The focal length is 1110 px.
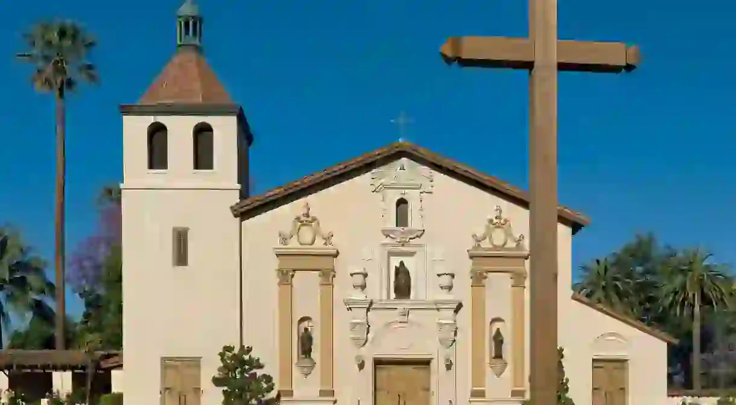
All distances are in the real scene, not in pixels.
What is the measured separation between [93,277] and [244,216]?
32580mm

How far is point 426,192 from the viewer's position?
28.8m

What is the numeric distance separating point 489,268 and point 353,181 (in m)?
4.17

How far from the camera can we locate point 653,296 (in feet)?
198

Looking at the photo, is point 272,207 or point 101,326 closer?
point 272,207

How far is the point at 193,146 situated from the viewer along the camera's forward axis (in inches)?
1133

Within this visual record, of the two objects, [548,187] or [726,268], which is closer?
[548,187]

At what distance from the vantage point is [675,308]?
53969mm

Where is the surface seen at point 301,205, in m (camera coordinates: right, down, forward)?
(-1.73, 0.08, 28.80)

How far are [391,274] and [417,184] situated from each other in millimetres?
2413

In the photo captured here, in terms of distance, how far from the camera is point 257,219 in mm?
28734

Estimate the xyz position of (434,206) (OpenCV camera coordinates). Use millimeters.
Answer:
(1733, 94, 28859)

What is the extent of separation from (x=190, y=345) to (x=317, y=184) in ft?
17.1

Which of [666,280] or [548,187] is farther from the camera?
[666,280]

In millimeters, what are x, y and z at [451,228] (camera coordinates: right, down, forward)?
(2165, 672, 28766)

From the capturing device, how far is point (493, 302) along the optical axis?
28.6 metres

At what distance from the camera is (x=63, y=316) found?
4266 centimetres

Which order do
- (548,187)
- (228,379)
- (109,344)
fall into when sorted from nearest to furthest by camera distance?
(548,187)
(228,379)
(109,344)

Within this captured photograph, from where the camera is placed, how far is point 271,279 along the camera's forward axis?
28.4 meters

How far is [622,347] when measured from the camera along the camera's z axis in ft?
93.9

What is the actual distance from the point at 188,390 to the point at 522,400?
8.48 meters

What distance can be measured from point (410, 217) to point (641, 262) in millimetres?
41956

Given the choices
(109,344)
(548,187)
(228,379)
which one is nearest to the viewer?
(548,187)
